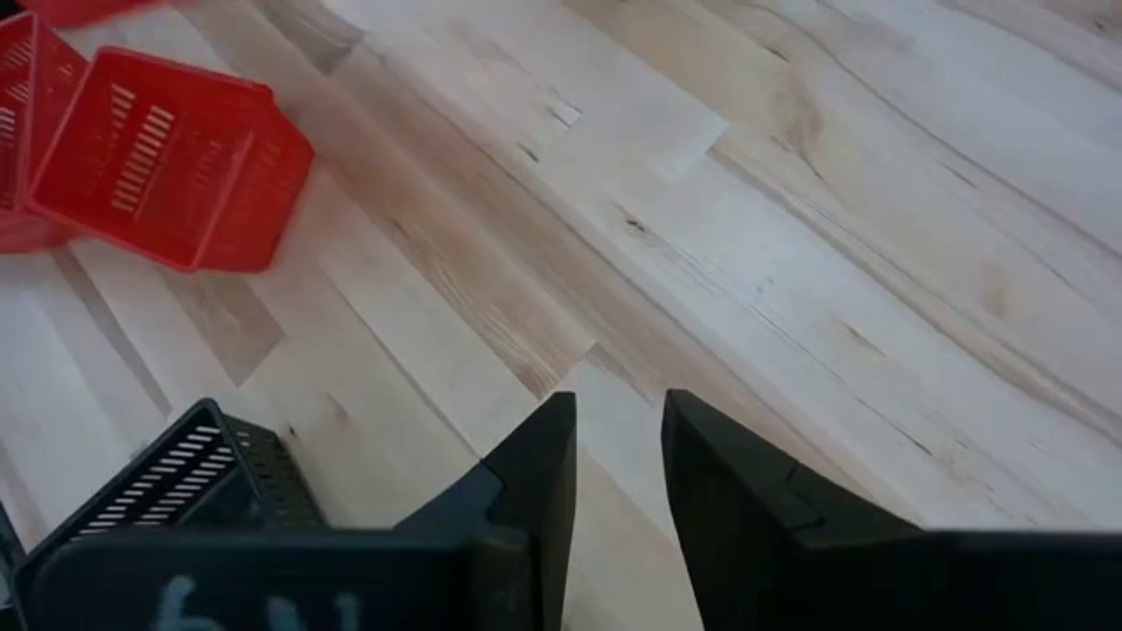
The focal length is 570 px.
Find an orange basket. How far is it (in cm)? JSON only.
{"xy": [172, 174], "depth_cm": 40.1}
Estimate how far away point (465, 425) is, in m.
0.305
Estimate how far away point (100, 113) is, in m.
0.366
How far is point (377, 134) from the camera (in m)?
0.361
